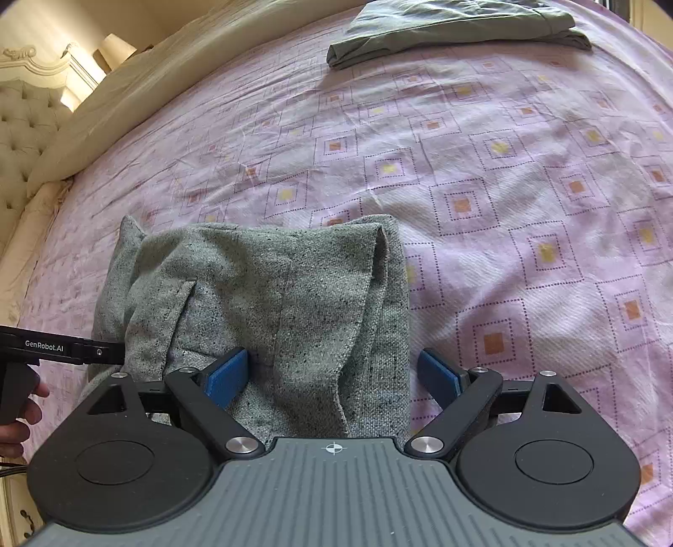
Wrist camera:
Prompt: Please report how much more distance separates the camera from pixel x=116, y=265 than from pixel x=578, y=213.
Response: From the camera, pixel x=116, y=265 is more distant than pixel x=578, y=213 by 4.3 inches.

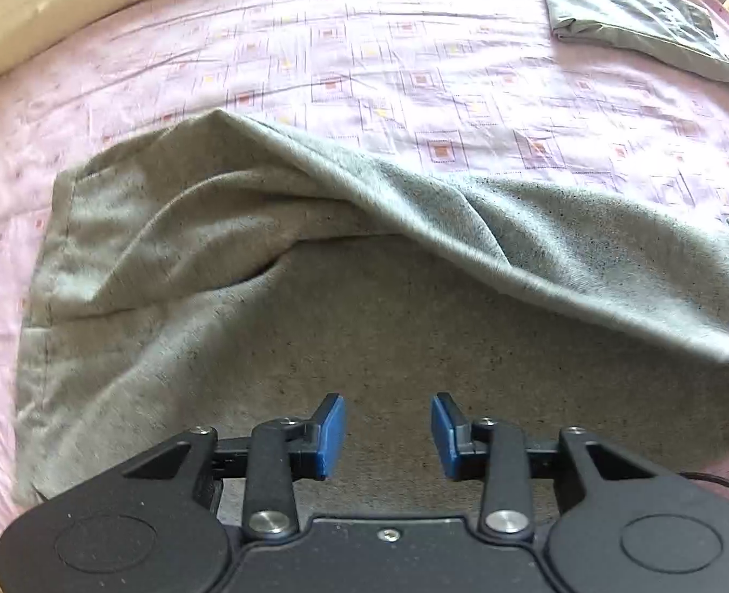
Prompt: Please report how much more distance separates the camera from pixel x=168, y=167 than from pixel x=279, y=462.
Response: From the camera, pixel x=168, y=167 is more distant than pixel x=279, y=462 by 7.8 inches.

